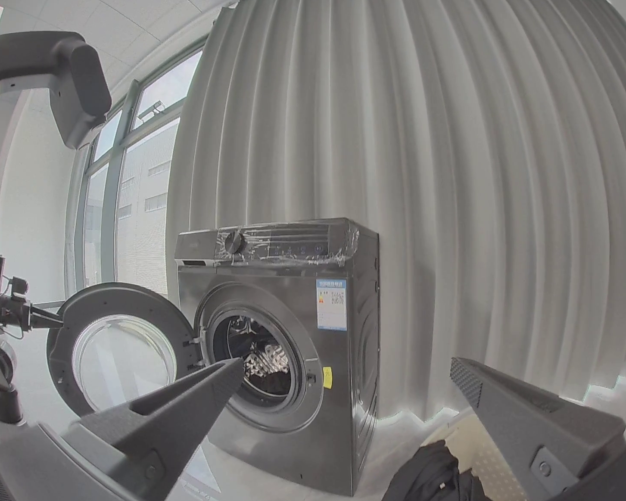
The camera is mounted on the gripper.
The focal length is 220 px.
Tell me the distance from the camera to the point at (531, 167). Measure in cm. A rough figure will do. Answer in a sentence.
It's roughly 58 cm from the lens.
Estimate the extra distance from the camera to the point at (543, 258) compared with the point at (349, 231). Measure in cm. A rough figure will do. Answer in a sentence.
Depth difference is 11 cm.
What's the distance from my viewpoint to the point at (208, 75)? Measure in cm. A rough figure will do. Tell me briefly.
Close to 123 cm.
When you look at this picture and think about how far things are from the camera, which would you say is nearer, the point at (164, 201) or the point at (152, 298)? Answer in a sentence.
That's the point at (152, 298).
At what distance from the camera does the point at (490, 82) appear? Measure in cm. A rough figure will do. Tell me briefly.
Close to 63 cm.
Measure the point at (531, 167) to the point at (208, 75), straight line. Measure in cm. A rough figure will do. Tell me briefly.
Roughly 190 cm.
